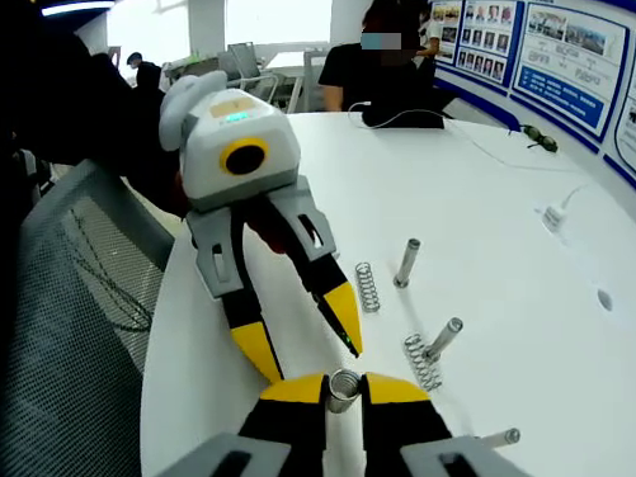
Of the surface at (442, 278) and the surface at (250, 64), the one farther from the camera is the surface at (250, 64).
From the viewpoint of this photo, the surface at (518, 151) is 57.6cm away.
The z-distance from the camera to the surface at (324, 37) is 341.8cm.
The surface at (324, 20) is at a depth of 320.2cm.
Between the surface at (227, 246) and the surface at (161, 264), the one that comes first in depth is the surface at (227, 246).
The estimated distance from the surface at (250, 64) to the surface at (227, 246) is 244.1cm.
The surface at (324, 37) lies at a distance from the surface at (518, 151) of about 415.4cm.
